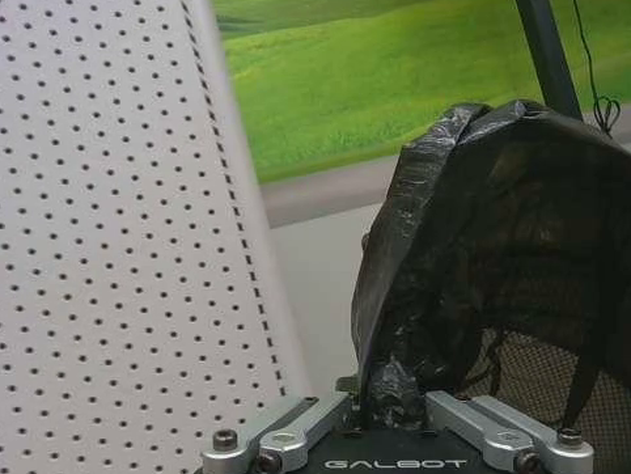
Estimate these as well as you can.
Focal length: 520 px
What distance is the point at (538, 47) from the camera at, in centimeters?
I'd say 93.8 cm.
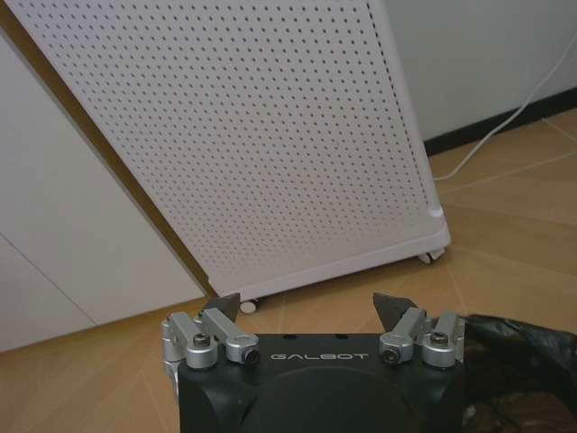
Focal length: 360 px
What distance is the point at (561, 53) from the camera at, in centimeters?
I'd say 96.1 cm.
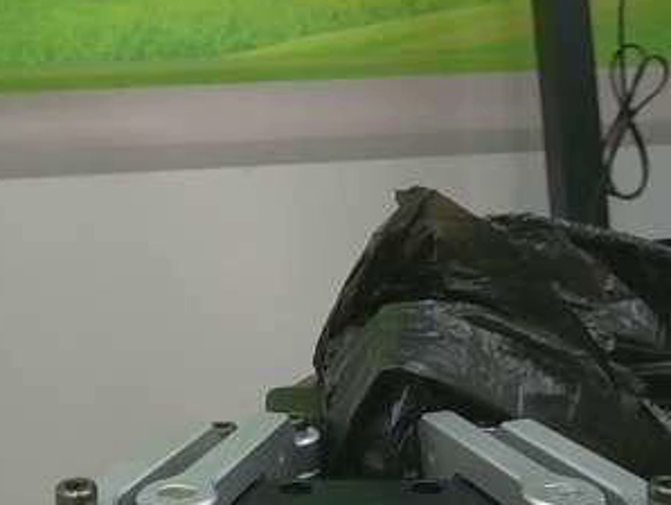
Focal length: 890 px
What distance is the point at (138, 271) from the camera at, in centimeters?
I'd say 86.7 cm.
